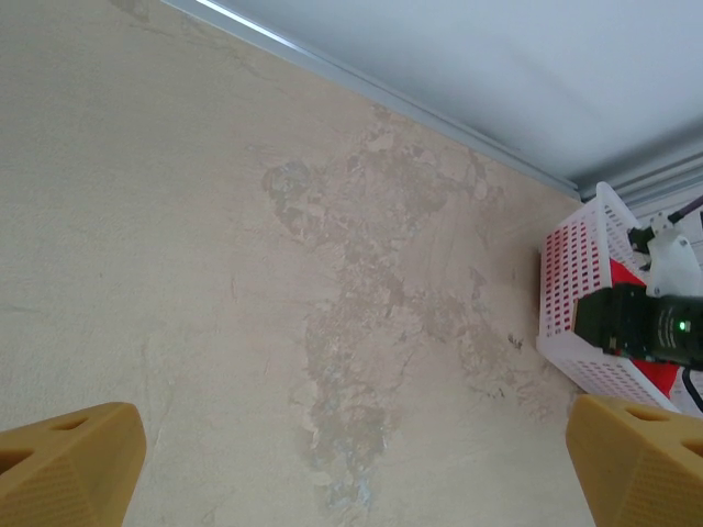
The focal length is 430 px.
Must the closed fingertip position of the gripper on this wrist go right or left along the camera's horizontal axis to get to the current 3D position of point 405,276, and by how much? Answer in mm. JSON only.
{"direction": "right", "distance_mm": 60}

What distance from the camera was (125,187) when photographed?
29.5 cm

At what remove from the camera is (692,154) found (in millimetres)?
719

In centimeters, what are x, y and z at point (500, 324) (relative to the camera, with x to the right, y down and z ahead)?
(18.5, 7.7, 51.6)

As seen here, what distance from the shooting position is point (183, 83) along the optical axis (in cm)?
34.9

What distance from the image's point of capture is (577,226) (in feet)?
1.799

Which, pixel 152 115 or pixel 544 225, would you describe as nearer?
pixel 152 115

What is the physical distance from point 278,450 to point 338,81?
37.5cm

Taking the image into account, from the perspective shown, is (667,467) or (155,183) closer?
(667,467)

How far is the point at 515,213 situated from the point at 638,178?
0.348m

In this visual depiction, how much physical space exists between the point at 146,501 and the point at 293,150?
0.294 metres

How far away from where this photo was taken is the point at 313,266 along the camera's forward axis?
373 millimetres

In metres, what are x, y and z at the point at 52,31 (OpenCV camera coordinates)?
(-0.206, -0.161, 0.297)

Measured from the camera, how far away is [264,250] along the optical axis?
0.348 metres

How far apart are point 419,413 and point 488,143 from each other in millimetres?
437

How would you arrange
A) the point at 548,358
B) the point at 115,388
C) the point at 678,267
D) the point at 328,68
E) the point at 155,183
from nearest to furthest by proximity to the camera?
the point at 115,388, the point at 155,183, the point at 678,267, the point at 328,68, the point at 548,358

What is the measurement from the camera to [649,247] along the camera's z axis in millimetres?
396

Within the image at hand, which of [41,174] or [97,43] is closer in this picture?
[41,174]

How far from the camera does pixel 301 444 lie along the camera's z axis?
317mm

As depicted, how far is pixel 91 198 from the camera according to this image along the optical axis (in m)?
0.280

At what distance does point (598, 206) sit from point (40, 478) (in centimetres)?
59.1

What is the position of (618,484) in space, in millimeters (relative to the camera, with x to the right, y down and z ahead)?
(50, 41, 77)

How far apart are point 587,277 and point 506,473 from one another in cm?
23.9

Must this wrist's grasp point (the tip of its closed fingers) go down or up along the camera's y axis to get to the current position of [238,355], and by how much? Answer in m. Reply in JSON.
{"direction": "down", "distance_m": 0.034}

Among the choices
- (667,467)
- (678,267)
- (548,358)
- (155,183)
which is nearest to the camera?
(667,467)

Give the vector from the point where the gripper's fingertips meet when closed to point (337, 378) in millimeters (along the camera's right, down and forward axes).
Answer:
(-8, 63, 260)

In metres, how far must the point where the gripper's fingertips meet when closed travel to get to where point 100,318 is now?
0.228
